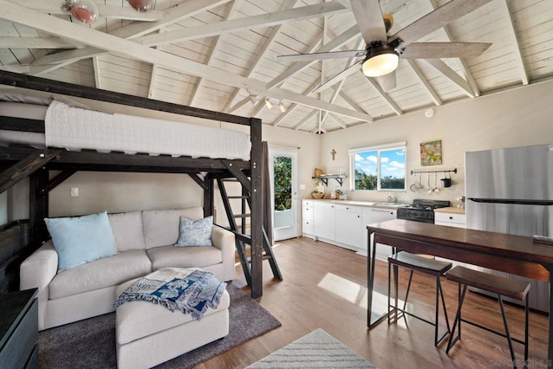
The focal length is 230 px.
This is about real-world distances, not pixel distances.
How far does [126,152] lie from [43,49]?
184 cm

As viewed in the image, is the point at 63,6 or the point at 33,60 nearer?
the point at 63,6

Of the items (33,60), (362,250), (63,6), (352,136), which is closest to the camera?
(63,6)

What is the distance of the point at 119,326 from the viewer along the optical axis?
1559mm

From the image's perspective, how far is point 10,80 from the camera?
1.65 m

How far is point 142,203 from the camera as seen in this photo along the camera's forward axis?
3.57 meters

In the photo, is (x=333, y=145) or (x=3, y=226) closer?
(x=3, y=226)

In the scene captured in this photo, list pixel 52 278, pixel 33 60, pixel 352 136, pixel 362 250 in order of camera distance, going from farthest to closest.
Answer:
pixel 352 136 > pixel 362 250 > pixel 33 60 > pixel 52 278

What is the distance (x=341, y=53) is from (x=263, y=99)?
101 inches

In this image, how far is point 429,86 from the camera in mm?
3550

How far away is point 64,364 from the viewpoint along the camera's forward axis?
1.69 meters

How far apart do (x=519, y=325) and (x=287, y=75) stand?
3538mm

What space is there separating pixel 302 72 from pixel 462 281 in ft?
11.2

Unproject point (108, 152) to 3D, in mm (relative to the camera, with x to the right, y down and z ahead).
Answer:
(-1456, -276, 1999)

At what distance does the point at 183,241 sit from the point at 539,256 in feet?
10.6

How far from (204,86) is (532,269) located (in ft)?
13.4

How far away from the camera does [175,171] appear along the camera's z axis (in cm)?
357

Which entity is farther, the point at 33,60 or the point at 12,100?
the point at 33,60

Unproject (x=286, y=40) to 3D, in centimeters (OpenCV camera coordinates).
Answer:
(14, -195, 311)

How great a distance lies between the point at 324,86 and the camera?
2.50m

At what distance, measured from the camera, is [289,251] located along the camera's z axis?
173 inches

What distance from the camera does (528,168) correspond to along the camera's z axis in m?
2.38

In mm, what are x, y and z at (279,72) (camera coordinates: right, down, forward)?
(50, -1781, 3644)
